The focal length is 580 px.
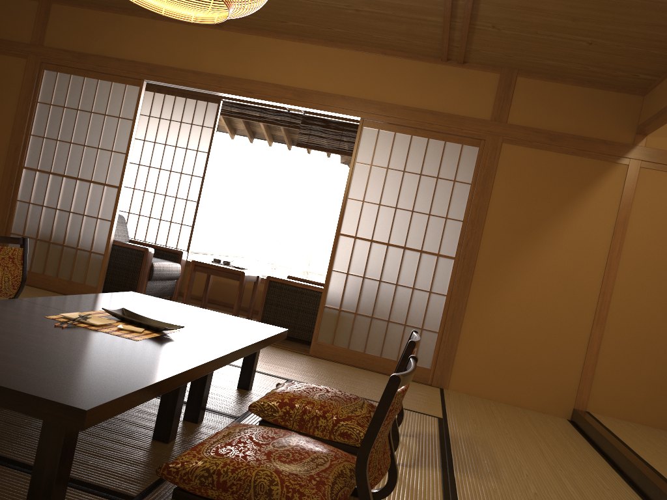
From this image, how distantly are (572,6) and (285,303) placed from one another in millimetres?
3074

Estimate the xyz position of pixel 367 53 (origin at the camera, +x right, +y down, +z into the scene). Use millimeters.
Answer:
(272, -1654, 4595)

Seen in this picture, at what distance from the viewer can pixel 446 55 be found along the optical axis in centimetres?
436

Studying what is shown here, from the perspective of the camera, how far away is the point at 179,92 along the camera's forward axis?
6.65m

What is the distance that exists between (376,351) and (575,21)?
505 cm

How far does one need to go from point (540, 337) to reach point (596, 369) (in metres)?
0.46

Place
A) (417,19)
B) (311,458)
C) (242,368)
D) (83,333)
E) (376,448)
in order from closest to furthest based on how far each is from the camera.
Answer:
1. (376,448)
2. (311,458)
3. (83,333)
4. (242,368)
5. (417,19)

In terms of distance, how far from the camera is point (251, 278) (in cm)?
557

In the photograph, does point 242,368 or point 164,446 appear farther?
point 242,368

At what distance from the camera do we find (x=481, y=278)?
4418 mm

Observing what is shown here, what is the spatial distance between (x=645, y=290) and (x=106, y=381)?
3.92 meters

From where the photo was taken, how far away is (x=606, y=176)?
14.1 feet

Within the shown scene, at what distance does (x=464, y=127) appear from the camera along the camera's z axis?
175 inches

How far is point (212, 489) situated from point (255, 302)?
13.5ft

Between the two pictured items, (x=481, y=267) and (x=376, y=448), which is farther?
(x=481, y=267)

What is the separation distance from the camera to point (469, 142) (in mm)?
4481

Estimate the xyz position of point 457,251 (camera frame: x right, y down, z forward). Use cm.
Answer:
(96, -8, 446)

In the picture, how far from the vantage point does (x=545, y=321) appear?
4336 millimetres

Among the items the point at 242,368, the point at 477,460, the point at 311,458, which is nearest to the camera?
the point at 311,458

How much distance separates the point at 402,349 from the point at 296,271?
4.23 meters

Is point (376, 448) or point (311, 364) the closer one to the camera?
point (376, 448)

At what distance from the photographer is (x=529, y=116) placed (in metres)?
4.38

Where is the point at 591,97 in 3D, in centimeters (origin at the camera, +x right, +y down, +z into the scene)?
(193, -122, 431)
